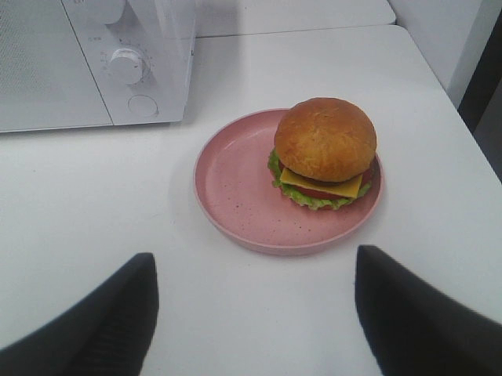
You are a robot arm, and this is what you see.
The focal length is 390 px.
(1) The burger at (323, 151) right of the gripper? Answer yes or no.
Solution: yes
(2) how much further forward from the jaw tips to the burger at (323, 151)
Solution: approx. 264 mm
